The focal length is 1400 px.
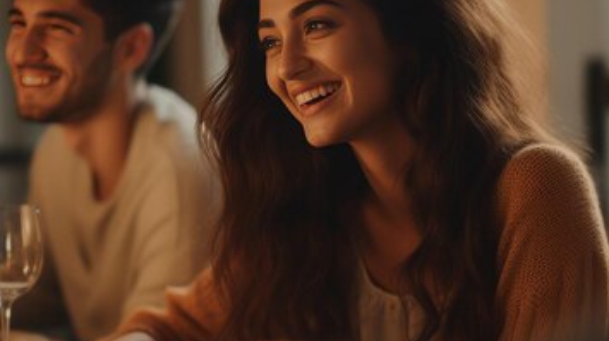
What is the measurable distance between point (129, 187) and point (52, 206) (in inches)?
11.1

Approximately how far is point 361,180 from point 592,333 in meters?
0.47

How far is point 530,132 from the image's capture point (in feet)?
5.81

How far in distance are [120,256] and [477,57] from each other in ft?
3.32

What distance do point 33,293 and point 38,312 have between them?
4 centimetres

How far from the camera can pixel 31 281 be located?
1604 millimetres

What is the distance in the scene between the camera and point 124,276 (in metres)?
2.58

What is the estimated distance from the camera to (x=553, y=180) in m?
1.62

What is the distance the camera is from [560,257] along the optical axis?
1.59 metres

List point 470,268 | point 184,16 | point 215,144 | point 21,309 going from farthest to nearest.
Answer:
point 184,16
point 21,309
point 215,144
point 470,268

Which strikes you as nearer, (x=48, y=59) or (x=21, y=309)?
(x=48, y=59)

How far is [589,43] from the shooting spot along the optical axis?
2963mm

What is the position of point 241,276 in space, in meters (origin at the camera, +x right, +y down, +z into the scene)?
(-0.09, 0.15, 1.94)

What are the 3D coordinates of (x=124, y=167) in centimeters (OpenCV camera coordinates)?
(-33, -1, 258)

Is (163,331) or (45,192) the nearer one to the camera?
(163,331)

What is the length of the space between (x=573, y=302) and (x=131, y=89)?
1188 mm

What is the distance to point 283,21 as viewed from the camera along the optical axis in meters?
1.75

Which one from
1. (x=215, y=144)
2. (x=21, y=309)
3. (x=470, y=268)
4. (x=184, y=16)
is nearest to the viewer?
(x=470, y=268)

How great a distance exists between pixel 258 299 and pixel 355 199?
19cm

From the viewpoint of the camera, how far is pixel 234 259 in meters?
1.94

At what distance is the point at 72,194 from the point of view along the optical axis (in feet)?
8.89

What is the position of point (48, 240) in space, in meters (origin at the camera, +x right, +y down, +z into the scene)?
(-0.50, 0.14, 2.74)

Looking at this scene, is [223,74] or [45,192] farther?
[45,192]
